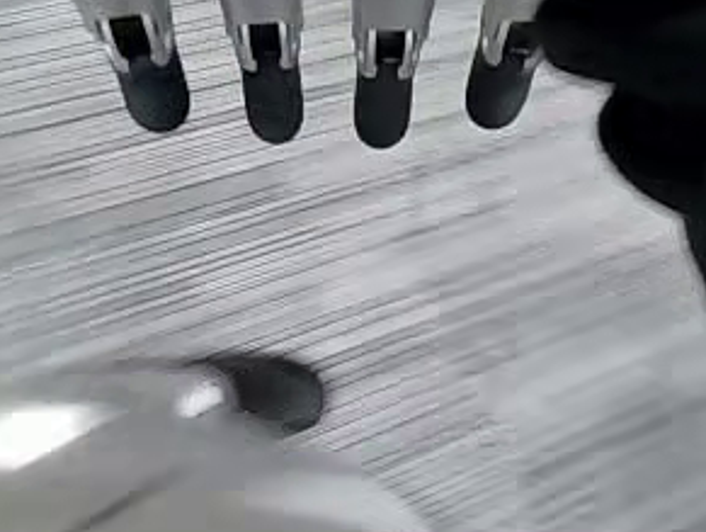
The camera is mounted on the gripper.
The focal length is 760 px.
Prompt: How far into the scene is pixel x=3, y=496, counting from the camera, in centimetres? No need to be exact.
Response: 20 centimetres.

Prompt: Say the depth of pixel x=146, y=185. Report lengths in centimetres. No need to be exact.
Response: It's 63 centimetres away.

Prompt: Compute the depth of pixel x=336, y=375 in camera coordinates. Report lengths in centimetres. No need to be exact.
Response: Estimated at 64 centimetres.

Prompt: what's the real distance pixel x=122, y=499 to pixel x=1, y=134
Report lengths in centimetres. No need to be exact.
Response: Approximately 48 centimetres.

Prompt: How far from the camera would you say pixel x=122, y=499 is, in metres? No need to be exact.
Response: Around 0.21 metres.

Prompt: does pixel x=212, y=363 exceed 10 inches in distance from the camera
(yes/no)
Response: Yes

